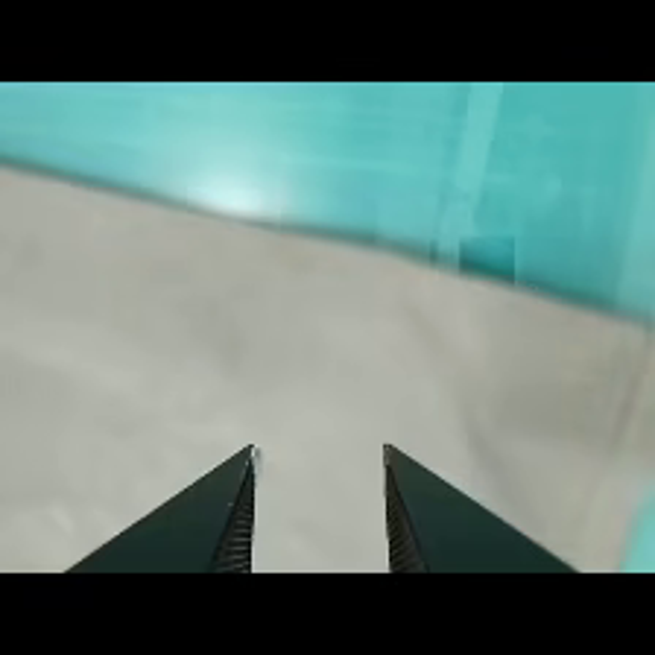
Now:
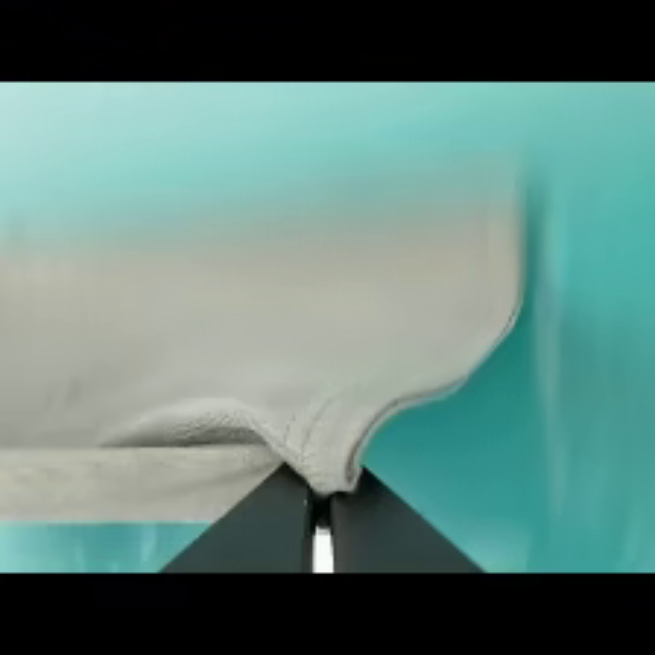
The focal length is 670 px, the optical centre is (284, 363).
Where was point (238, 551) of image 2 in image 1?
on the gripper
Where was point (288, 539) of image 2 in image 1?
on the gripper
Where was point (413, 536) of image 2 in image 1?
on the gripper
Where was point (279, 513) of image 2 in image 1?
on the gripper
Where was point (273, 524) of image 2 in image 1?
on the gripper
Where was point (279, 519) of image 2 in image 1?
on the gripper
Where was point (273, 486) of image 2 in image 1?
on the gripper
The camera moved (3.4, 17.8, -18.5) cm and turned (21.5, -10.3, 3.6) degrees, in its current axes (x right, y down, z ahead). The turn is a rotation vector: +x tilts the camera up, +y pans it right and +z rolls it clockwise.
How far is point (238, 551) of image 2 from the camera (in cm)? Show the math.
In image 1: it moves with the camera, so can't triangulate
Estimated depth ≈ 11.0 cm
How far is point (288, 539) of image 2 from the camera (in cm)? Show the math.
In image 1: it moves with the camera, so can't triangulate
Estimated depth ≈ 11.4 cm
